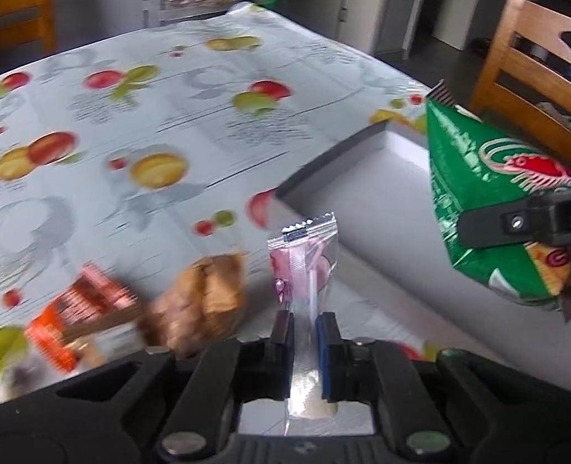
Input: What's the distance from my viewpoint to the point at (237,20) (millimeters)? Tell me briefly.
Output: Roughly 669 mm.
Input: How far does the point at (381,16) lie from the point of view of this shot (millimeters)? Tell me briefly.
Output: 2235 mm.
Input: does the point at (135,261) sit closer to the lens than the point at (491,159) does
True or false?
Output: False.
Input: Checking: how far is the point at (151,290) from my camera right now (millimeters)? Tell me briefly.
Output: Close to 289 mm.
Input: Would you say the point at (410,35) is behind the point at (93,85), depth-wise, from the camera's view? True or false?
Output: True.
